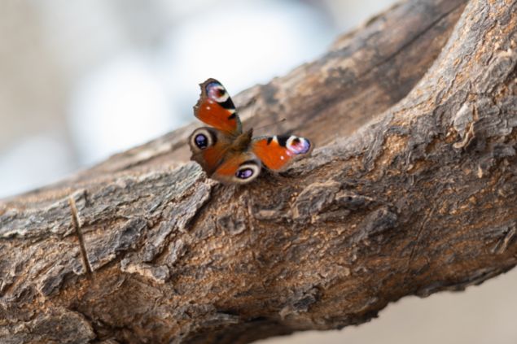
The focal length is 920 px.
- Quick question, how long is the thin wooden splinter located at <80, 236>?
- 3.8 centimeters
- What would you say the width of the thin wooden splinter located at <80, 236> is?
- 0.2 centimeters
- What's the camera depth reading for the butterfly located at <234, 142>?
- 40.2 centimeters
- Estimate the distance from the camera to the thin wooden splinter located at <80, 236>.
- 41.9 centimeters
